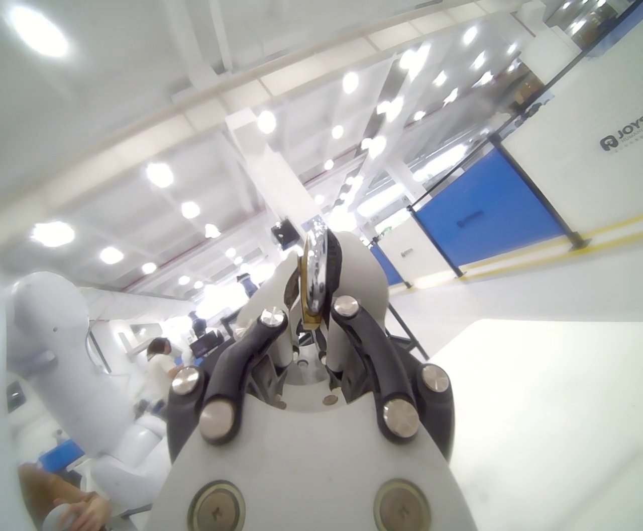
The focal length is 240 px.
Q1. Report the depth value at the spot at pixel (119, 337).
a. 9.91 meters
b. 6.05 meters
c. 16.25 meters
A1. b. 6.05 meters

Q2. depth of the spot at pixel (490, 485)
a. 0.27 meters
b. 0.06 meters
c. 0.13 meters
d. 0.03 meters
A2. a. 0.27 meters

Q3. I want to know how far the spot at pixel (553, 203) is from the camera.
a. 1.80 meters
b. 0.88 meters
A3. a. 1.80 meters

